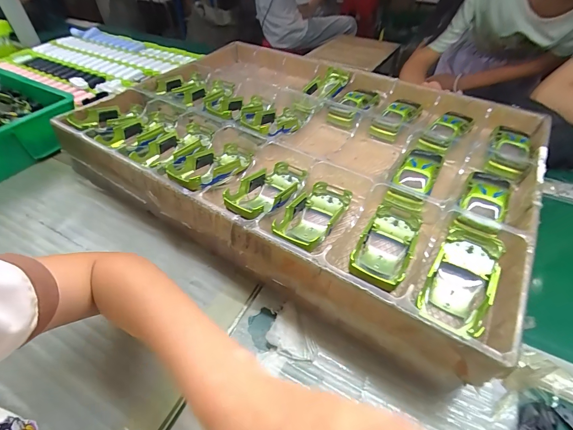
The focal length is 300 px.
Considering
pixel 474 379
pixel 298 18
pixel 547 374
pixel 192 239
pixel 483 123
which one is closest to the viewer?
pixel 474 379

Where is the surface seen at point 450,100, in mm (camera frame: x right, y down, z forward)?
(286, -199, 534)

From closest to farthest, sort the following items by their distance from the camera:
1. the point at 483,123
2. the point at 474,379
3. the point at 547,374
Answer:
1. the point at 474,379
2. the point at 547,374
3. the point at 483,123

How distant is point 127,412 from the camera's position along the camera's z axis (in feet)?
0.894

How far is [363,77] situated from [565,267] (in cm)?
48.9

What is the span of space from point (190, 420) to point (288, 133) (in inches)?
15.86

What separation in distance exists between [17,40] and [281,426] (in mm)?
1317

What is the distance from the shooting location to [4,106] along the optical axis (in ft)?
1.857

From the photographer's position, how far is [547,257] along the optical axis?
56.2 cm

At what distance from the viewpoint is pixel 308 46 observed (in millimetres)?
2019

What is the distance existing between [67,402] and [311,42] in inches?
86.77

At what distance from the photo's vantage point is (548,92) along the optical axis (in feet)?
2.242

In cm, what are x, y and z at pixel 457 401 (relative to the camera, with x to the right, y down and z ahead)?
(16.2, 17.8, 28.6)

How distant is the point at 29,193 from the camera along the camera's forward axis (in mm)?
484

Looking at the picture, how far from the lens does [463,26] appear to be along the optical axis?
2.314 ft

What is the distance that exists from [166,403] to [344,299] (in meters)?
0.197

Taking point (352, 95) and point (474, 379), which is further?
point (352, 95)

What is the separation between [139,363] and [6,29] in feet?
3.896

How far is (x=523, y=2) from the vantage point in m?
0.626

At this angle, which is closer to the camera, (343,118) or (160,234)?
(160,234)

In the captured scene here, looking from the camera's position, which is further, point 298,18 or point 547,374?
point 298,18

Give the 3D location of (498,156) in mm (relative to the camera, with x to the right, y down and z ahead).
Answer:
(298, -82, 431)

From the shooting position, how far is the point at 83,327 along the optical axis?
1.074ft
